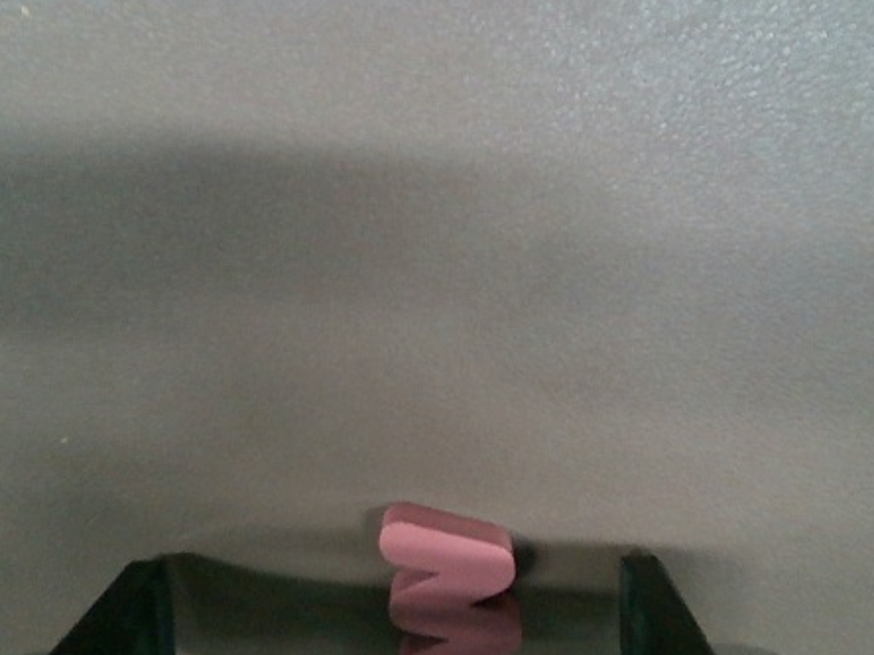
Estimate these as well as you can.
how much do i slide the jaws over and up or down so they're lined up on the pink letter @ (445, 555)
Right 10 millimeters, up 14 millimeters
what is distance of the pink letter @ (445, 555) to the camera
Approximately 139 millimeters
